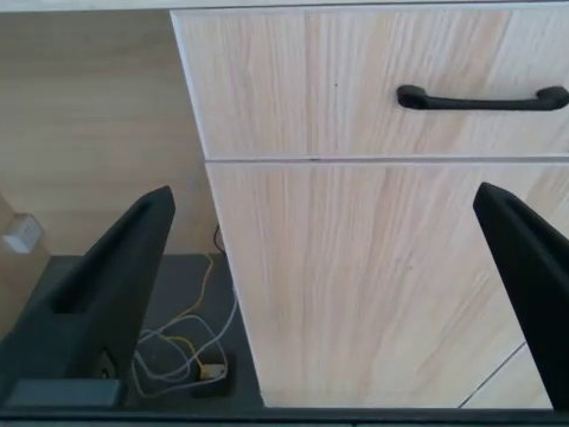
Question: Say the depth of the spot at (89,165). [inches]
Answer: Roughly 42.2 inches.

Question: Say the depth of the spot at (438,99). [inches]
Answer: Roughly 11.6 inches.

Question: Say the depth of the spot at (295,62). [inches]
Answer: Roughly 11.2 inches.

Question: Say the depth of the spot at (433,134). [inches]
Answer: Roughly 13.4 inches.

